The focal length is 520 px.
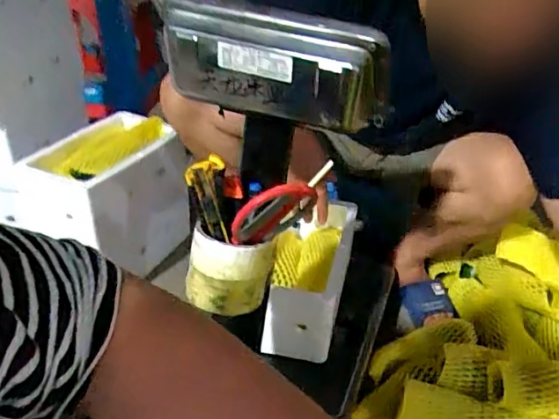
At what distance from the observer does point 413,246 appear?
1.023 m

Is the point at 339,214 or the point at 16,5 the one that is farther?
the point at 16,5

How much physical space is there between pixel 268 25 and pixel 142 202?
2.135ft

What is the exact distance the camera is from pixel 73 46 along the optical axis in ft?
3.944

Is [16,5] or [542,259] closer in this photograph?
[542,259]

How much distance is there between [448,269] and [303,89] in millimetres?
749

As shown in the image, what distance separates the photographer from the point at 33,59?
1138 millimetres

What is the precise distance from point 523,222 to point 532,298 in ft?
0.484

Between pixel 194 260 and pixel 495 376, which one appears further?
pixel 495 376

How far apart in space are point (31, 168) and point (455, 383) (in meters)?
0.816

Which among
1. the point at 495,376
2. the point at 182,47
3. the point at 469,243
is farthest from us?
the point at 469,243

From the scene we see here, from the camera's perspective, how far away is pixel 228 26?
53.2 centimetres

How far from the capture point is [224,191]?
597mm

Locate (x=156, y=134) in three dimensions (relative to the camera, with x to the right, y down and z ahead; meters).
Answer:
(-0.245, -0.152, 1.090)

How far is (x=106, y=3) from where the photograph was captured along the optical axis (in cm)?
150.6

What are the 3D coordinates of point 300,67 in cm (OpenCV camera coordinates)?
(2.2, -14.0, 51.2)

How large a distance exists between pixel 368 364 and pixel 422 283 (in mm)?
260

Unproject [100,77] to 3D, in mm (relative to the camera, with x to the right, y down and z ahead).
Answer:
(-534, -399, 1659)

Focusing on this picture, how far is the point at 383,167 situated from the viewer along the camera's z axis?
40.65 inches

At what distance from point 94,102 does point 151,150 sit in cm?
51.8

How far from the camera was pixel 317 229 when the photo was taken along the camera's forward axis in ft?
3.305

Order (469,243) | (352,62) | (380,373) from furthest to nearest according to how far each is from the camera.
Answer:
(469,243) → (380,373) → (352,62)

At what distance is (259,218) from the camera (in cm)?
53.1
